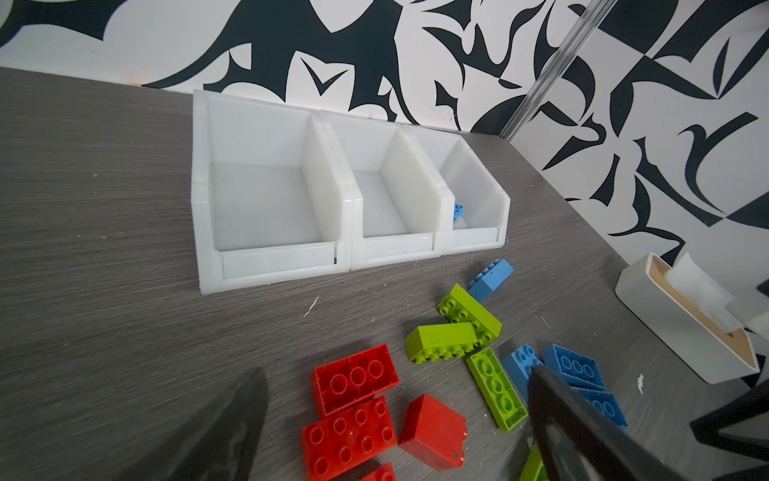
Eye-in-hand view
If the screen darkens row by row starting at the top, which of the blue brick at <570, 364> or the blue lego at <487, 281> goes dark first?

the blue lego

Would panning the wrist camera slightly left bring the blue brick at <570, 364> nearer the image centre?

no

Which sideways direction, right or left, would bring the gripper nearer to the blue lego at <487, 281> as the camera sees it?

right

